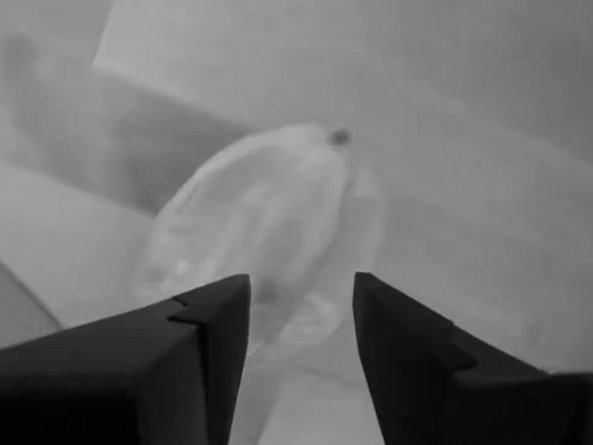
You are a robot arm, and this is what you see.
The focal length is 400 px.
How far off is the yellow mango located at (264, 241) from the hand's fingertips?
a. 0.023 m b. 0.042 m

a

